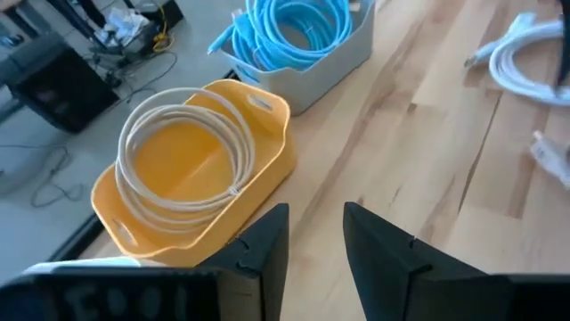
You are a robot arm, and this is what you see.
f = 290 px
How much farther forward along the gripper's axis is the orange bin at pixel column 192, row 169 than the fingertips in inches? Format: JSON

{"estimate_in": 10.2}

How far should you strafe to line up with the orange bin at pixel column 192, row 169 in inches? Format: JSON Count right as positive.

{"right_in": -5.4}

